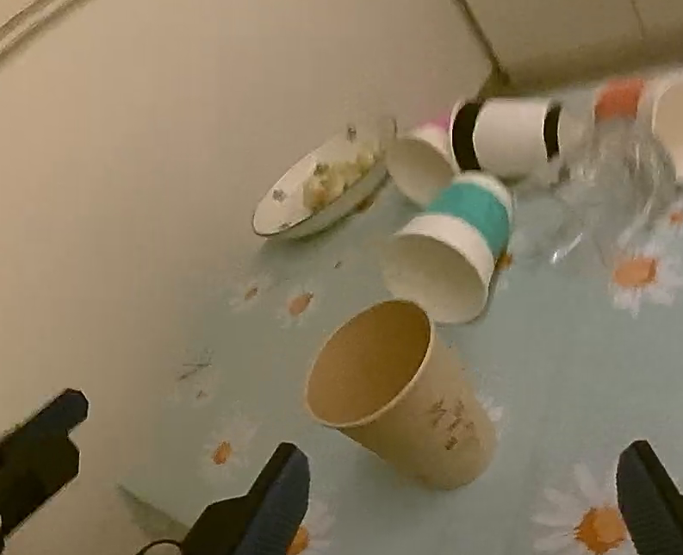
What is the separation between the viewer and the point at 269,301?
0.54 metres

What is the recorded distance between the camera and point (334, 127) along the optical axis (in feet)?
3.70

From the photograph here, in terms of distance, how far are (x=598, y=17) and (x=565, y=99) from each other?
3.784ft

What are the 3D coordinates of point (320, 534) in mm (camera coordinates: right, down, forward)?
(-18, 149, 286)

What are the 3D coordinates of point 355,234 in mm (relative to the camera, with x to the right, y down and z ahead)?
(13, -42, 521)

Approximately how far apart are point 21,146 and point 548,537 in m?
0.80

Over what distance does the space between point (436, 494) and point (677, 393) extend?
134 millimetres

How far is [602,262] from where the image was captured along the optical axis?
0.970 feet

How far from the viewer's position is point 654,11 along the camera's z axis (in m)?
1.19

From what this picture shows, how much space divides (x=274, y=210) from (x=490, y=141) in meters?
0.33

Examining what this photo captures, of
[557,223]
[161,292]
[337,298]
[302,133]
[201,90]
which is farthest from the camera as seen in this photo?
[302,133]

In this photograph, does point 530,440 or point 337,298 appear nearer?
point 530,440

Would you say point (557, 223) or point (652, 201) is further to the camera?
point (557, 223)

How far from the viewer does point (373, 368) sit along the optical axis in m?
0.26

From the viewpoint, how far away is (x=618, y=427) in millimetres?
217

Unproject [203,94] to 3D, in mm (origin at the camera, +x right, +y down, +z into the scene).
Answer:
(-260, -328, 900)

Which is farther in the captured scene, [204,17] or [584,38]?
[584,38]

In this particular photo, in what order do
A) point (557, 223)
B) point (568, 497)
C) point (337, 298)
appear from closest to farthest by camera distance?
point (568, 497) → point (557, 223) → point (337, 298)

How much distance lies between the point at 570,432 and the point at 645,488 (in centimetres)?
16.0

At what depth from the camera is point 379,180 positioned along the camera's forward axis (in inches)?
21.74

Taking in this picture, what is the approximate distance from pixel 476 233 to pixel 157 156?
674mm

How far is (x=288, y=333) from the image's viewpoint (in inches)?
18.43

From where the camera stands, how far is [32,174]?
0.68 meters
